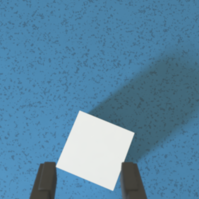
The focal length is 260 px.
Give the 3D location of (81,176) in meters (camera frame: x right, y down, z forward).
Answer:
(-0.014, 0.060, 0.200)

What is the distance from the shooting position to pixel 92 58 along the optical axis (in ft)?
0.889

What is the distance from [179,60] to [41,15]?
15.5 centimetres

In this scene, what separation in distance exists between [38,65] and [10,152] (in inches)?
3.57

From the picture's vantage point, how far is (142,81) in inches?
10.58

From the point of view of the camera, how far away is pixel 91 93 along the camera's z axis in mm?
263

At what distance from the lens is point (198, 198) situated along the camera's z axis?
24.8cm

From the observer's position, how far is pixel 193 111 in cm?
26.5

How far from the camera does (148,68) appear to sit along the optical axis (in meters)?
0.272

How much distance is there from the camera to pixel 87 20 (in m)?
0.280

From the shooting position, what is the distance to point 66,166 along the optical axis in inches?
7.92

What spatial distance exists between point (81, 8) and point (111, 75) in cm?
8.2

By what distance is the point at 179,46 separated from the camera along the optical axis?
0.916ft

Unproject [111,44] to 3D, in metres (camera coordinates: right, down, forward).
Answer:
(0.013, -0.059, 0.275)

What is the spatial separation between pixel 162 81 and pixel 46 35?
131mm

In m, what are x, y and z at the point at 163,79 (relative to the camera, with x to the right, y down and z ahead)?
(0.066, -0.020, 0.270)
